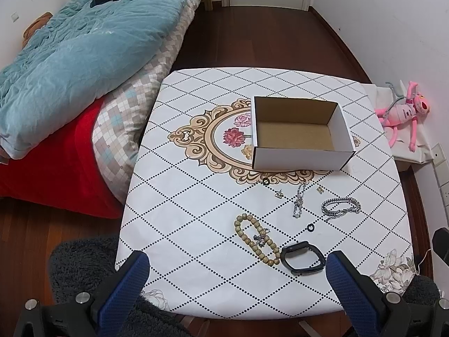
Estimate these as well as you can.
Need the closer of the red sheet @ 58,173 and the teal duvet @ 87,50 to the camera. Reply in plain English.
The teal duvet, it seems.
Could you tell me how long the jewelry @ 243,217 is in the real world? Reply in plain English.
I'd put the jewelry @ 243,217 at 100 millimetres.
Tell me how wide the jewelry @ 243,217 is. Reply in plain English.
I'd say 34 millimetres.
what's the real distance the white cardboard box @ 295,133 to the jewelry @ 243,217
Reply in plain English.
~203 millimetres
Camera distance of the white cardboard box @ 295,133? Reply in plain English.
Depth: 414 millimetres.
